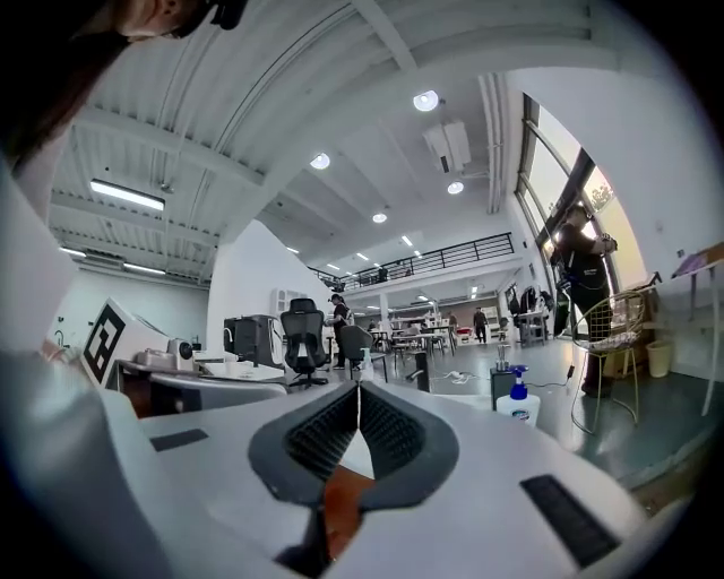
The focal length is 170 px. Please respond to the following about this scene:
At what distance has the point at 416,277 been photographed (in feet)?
19.75

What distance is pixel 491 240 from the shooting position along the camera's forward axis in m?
4.85

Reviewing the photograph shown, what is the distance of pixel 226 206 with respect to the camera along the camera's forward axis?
6.422ft

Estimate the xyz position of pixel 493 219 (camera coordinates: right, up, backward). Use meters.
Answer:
(4.644, 2.693, -4.822)

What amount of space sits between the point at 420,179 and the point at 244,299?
611.0 centimetres

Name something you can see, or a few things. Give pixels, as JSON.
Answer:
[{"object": "pump bottle", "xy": [519, 403]}]

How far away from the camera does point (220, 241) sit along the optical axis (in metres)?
2.42

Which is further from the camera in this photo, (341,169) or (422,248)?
(422,248)

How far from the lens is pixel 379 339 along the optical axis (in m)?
5.82

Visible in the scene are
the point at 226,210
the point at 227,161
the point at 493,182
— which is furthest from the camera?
the point at 493,182

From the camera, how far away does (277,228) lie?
6.92 m

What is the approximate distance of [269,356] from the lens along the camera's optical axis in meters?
2.41

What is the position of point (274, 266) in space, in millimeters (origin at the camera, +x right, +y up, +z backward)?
(-2179, 754, -3962)

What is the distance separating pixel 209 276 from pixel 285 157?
4.27m

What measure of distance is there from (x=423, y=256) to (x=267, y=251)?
5335 mm

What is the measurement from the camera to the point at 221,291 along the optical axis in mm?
2294

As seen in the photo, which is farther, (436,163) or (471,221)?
(471,221)

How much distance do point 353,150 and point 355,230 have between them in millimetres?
3770
